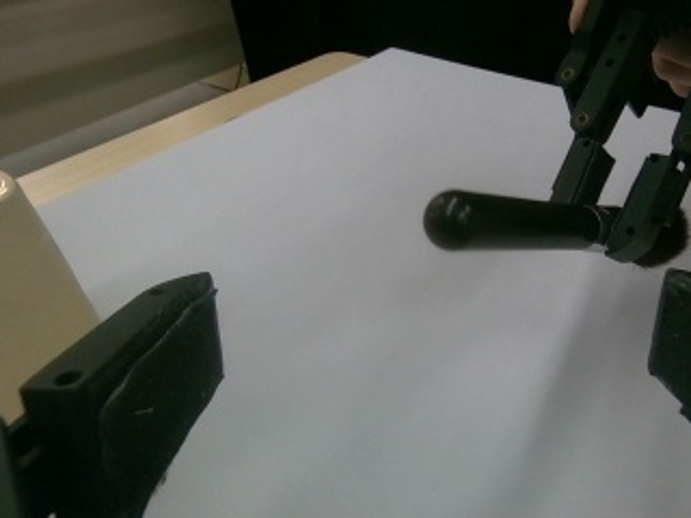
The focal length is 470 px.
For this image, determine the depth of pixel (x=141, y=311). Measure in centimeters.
Roughly 7.6 cm from the viewpoint.
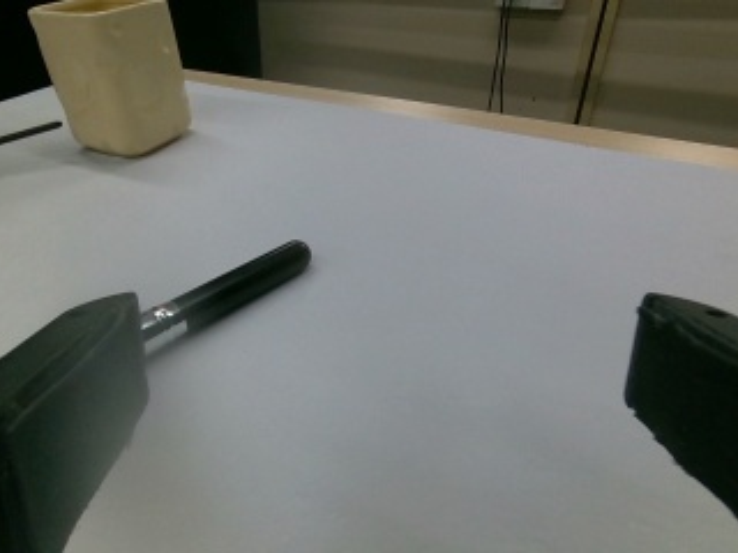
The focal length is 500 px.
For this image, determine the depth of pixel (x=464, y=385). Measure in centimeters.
Roughly 20.6 cm from the viewpoint.
